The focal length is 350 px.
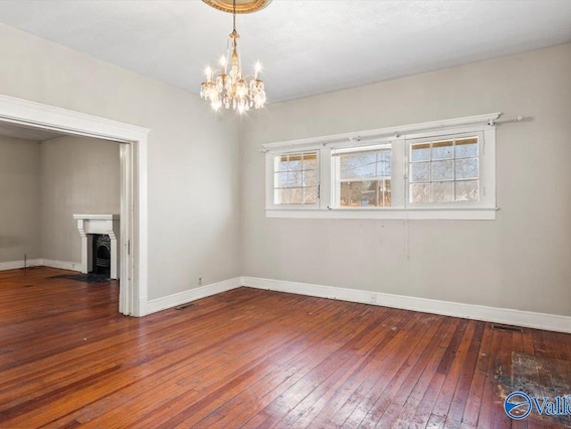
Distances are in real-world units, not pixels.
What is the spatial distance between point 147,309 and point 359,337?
2552 mm

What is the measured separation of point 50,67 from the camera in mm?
3514

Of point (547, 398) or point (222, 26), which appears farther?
point (222, 26)

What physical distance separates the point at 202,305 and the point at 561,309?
4.09m

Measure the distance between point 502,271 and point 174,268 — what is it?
397 cm

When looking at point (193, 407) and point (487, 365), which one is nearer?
point (193, 407)

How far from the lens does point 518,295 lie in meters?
3.86

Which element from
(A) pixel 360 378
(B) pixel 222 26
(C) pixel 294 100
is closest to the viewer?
(A) pixel 360 378

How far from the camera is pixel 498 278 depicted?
3.96 m

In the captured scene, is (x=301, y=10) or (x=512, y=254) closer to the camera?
(x=301, y=10)

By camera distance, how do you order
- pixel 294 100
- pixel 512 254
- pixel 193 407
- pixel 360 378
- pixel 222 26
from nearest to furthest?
1. pixel 193 407
2. pixel 360 378
3. pixel 222 26
4. pixel 512 254
5. pixel 294 100

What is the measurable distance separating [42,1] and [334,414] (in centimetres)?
377

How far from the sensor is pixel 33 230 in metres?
8.14

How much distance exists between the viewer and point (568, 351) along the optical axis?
3.14 meters

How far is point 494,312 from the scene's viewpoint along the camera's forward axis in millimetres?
3966

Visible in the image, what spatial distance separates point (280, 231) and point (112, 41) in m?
3.25

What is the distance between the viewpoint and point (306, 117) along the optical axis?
527 centimetres

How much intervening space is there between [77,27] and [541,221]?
16.3 feet

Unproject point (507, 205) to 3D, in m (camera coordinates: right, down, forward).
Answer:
(2.45, -0.09, 3.91)

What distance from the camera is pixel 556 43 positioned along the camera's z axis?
3615 mm

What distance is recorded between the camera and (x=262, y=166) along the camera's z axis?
18.5 ft

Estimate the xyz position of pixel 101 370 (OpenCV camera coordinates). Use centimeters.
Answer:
(-145, 122, 280)

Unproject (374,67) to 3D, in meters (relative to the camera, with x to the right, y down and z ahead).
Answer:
(1.05, -1.74, 4.20)
